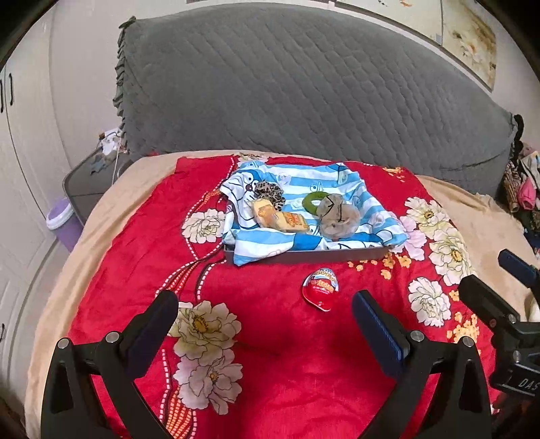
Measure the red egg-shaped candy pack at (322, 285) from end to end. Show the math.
Physical size ~ 6.1 cm
Edge pixels: (311, 304), (332, 270)
Size in pixels = sqrt((332 - 311)**2 + (304 - 270)**2) = 40 px
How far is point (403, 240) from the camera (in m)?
0.326
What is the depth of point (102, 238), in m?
0.352
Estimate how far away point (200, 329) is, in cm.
27.1
